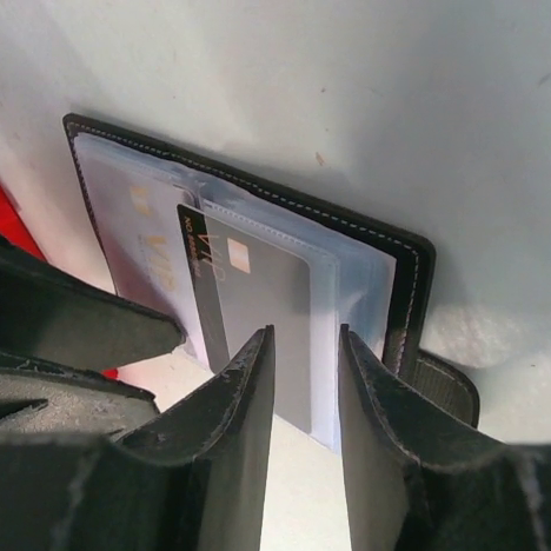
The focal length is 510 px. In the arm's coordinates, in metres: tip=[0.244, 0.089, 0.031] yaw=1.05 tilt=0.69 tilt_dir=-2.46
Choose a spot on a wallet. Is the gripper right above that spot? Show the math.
Wallet: pixel (413, 277)
Where the gripper would land: (326, 320)
Offset right in the picture ≈ 0.023 m
Offset up in the picture ≈ 0.022 m
Picture right, in the arm's axes = (cos(yaw), sin(yaw)) = (cos(1.05), sin(1.05)) = (0.498, 0.867)
Picture up, in the arm's axes = (-sin(yaw), cos(yaw)) = (-0.867, 0.498)
Move = offset right × picture right + offset up × picture up = 0.023 × (0.498, 0.867) + 0.022 × (-0.867, 0.498) = (-0.008, 0.031) m
Goal = tip + move = (0.244, 0.089) + (-0.008, 0.031) = (0.236, 0.120) m
Distance to move = √((-0.008)² + 0.031²) = 0.032 m
Lined up (within 0.02 m)? 0.032 ≥ 0.02, so no
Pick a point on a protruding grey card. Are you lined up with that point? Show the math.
Protruding grey card: pixel (272, 306)
Where the gripper would land: (326, 320)
Offset right in the picture ≈ -0.021 m
Offset up in the picture ≈ -0.005 m, after correcting for the viewing angle (in raw pixels, the point is above the landing spot)
Picture right, in the arm's axes = (cos(yaw), sin(yaw)) = (cos(1.05), sin(1.05)) = (0.498, 0.867)
Picture up, in the arm's axes = (-sin(yaw), cos(yaw)) = (-0.867, 0.498)
Move = offset right × picture right + offset up × picture up = -0.021 × (0.498, 0.867) + (-0.005) × (-0.867, 0.498) = (-0.006, -0.021) m
Goal = tip + move = (0.244, 0.089) + (-0.006, -0.021) = (0.238, 0.068) m
Distance to move = √((-0.006)² + (-0.021)²) = 0.022 m
Lined up (within 0.02 m)? 0.022 ≥ 0.02, so no
